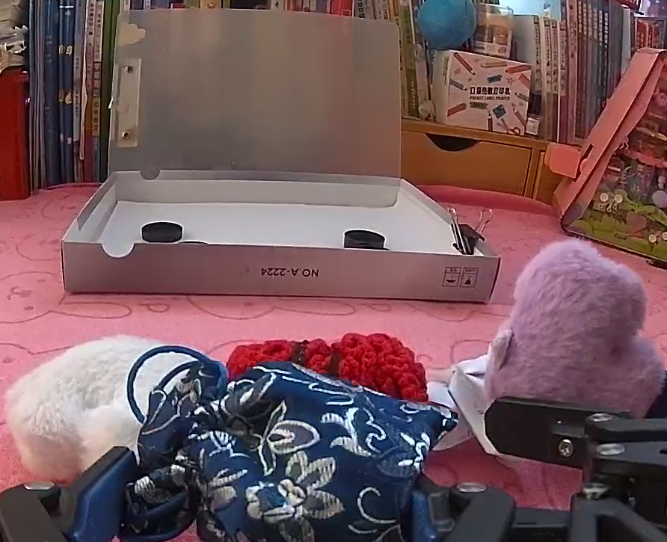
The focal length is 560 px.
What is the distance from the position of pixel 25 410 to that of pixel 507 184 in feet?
2.144

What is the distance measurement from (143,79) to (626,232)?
1.884ft

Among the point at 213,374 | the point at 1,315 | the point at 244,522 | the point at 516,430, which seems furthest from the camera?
the point at 1,315

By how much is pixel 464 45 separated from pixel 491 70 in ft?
0.166

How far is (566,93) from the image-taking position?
0.711m

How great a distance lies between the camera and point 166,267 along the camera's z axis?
1.123 feet

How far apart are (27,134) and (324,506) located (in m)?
0.572

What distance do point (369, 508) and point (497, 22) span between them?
27.47 inches

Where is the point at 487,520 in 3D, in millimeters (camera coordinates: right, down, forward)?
(28, 42, 88)

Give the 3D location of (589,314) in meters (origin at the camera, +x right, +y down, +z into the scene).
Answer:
(0.086, 0.012, 0.173)

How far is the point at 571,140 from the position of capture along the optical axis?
74.6cm

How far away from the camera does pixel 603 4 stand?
694mm

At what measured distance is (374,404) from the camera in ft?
0.432

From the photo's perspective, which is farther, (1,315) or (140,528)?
(1,315)

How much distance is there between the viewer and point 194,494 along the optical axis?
11.9 centimetres

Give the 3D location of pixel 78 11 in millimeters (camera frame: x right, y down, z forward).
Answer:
(-260, -286, 508)

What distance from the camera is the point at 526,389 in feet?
0.571

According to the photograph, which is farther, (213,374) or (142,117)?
(142,117)

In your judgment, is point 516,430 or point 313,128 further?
point 313,128

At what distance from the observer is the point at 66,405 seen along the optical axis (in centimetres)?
17.8

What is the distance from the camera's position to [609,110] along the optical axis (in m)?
0.623

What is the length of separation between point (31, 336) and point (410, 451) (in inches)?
9.77

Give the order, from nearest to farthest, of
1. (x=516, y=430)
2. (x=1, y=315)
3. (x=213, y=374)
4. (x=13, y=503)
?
(x=13, y=503)
(x=213, y=374)
(x=516, y=430)
(x=1, y=315)
